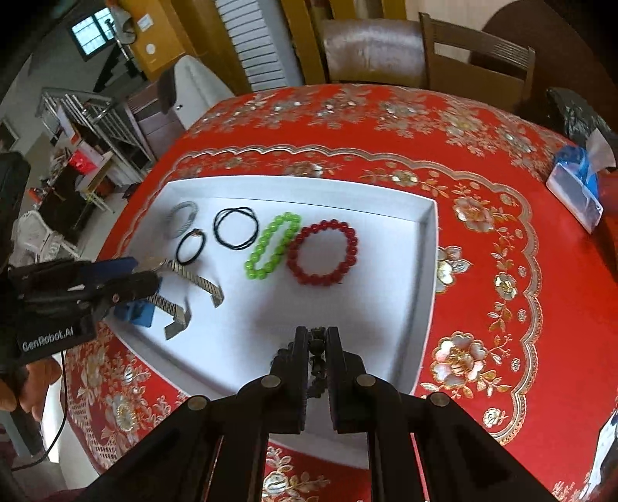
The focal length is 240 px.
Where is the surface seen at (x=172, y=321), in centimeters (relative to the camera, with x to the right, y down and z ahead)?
(-14.5, 5.0, 21.6)

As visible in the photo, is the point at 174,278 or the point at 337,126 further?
the point at 337,126

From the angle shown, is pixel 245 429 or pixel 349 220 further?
pixel 349 220

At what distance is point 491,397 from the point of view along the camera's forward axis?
130 mm

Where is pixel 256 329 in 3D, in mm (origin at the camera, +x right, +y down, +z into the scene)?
(-47, 47, 195)

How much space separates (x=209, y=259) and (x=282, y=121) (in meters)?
0.267

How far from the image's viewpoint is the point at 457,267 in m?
0.182

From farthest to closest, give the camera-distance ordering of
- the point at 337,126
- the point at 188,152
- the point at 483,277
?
1. the point at 188,152
2. the point at 337,126
3. the point at 483,277

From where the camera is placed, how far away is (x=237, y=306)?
0.207 metres

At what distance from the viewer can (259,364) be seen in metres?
0.182

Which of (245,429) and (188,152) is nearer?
(245,429)

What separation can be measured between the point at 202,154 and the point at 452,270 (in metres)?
0.414

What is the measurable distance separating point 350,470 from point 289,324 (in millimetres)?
131

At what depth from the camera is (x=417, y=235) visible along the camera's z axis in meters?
0.200

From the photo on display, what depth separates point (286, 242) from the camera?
0.721 feet

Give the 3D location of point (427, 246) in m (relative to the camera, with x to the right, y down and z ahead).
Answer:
(0.098, -0.024, 0.184)

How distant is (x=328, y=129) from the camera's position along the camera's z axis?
0.299 meters

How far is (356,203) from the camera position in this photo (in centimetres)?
21.5

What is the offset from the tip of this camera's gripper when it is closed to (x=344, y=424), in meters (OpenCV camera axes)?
(0.009, 0.010, -0.067)

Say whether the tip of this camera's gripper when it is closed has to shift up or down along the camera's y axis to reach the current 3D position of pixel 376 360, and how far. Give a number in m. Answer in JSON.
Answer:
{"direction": "down", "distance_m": 0.028}

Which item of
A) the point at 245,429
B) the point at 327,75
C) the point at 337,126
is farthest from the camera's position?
the point at 327,75

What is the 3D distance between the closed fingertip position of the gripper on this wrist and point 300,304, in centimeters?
6.8

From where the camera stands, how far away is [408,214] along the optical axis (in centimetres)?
20.2

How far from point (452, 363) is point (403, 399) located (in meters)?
0.115

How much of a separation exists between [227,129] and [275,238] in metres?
0.308

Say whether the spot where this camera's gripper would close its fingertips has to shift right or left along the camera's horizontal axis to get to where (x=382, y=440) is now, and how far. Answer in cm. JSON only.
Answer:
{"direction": "right", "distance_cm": 1.7}

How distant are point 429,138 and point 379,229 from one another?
18.1 centimetres
